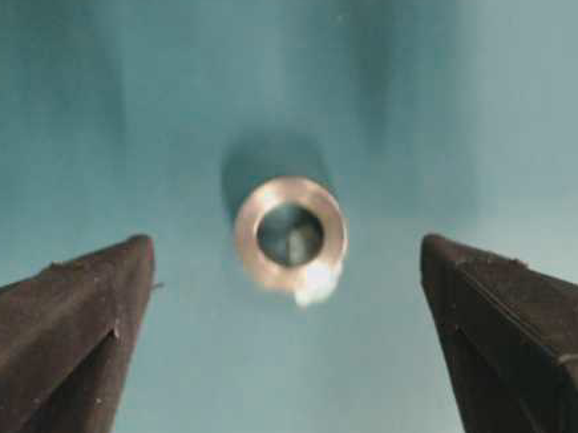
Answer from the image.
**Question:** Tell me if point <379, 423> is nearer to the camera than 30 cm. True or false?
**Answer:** True

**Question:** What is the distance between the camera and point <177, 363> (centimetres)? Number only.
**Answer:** 19.7

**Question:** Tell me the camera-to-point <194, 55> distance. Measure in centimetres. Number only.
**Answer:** 18.5

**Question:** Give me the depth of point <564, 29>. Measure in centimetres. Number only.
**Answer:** 18.2

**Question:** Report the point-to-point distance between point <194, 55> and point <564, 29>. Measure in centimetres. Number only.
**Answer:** 8.1

